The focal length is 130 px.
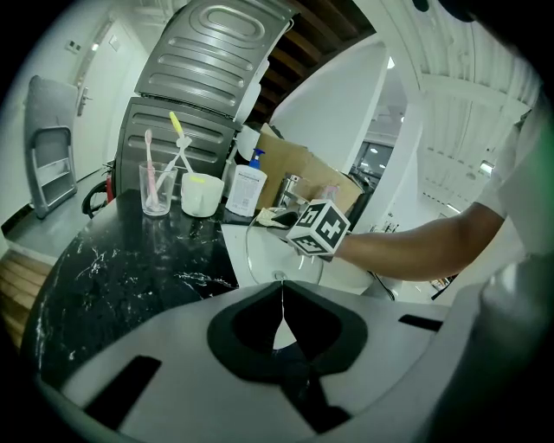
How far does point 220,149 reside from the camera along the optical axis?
0.532 m

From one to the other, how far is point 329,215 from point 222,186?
0.843 feet

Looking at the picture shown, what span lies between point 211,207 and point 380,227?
5.837 feet

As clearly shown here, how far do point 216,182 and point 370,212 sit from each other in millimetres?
1734

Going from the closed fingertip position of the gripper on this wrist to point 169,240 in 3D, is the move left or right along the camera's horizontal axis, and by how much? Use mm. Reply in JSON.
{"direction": "left", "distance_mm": 201}

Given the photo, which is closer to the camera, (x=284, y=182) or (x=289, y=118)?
(x=284, y=182)

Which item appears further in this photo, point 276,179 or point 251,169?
point 276,179

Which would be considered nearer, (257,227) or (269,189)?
(257,227)

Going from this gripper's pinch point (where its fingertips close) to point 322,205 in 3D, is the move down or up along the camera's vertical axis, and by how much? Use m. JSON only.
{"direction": "up", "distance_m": 0.076}

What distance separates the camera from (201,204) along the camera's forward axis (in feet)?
0.880

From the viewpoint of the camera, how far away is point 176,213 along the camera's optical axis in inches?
10.32

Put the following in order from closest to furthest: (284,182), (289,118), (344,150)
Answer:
(284,182) → (344,150) → (289,118)

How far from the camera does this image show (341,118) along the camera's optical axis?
0.940 metres

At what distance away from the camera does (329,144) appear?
1044 mm

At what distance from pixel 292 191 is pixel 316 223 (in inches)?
10.95

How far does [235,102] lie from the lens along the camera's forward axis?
452 mm

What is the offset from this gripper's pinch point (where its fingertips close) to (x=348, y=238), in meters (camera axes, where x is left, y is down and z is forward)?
(-0.127, -0.015, 0.127)

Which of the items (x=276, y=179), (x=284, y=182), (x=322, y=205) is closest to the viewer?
(x=322, y=205)

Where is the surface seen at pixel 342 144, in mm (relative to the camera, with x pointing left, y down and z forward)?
(-526, -624, 941)

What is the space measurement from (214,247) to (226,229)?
125 mm

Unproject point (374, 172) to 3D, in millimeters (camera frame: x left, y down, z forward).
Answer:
(-3759, -1829, 4344)

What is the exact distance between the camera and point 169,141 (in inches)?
15.88

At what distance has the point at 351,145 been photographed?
0.876 metres

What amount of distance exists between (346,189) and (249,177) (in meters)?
0.541

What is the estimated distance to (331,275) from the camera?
41.9 centimetres

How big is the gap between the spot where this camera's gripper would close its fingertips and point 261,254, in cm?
32.0

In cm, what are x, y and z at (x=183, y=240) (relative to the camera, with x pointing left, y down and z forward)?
(17.5, 3.9, 20.6)
